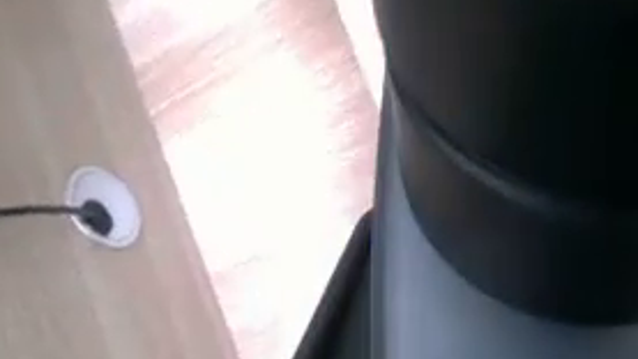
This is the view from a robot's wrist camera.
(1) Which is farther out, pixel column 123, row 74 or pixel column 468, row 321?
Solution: pixel column 123, row 74
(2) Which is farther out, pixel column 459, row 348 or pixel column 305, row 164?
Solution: pixel column 305, row 164
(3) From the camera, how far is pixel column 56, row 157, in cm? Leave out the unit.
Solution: 52.5
